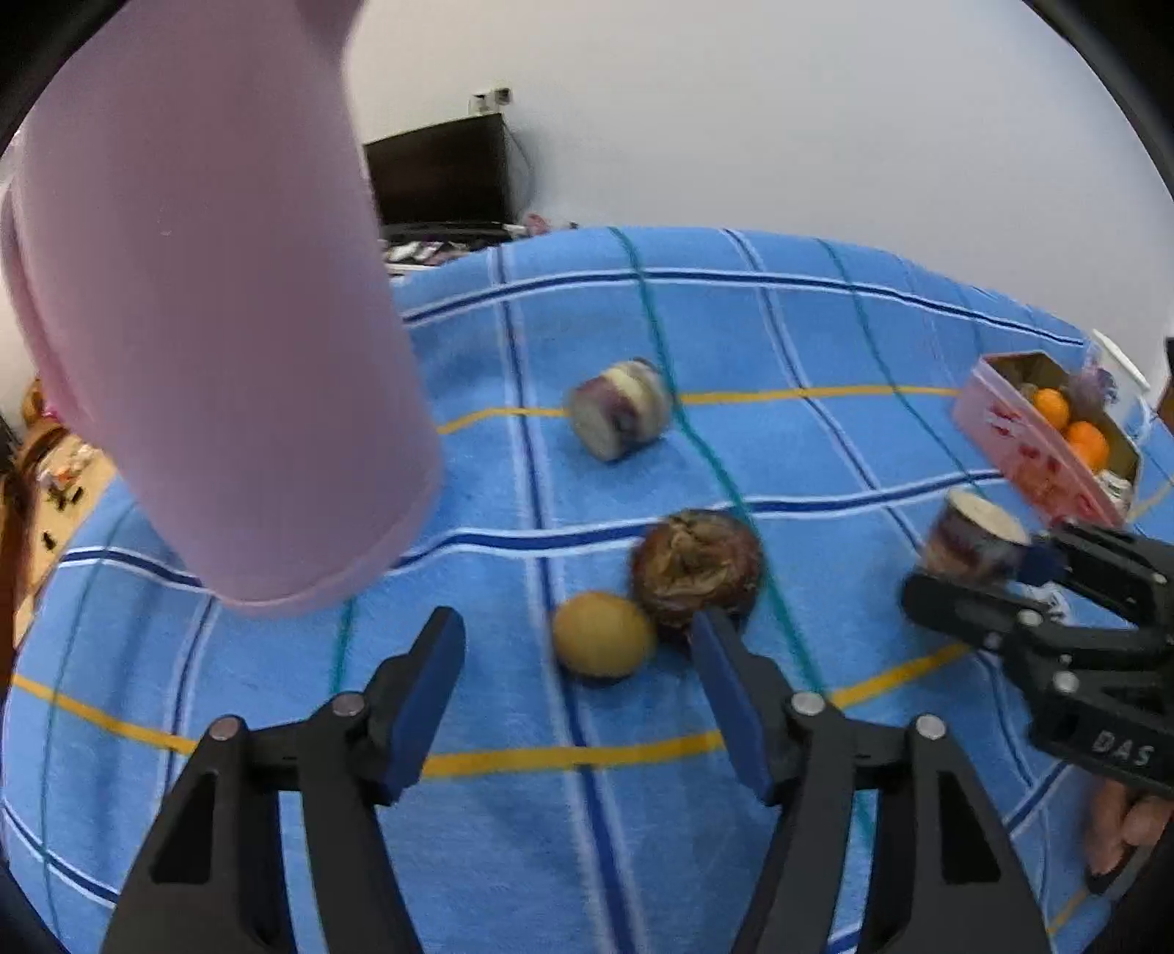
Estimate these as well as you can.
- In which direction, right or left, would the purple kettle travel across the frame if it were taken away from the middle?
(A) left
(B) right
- A
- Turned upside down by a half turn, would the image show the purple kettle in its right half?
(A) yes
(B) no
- A
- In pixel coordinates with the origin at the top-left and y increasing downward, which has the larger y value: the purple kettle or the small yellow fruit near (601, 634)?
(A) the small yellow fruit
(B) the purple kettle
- A
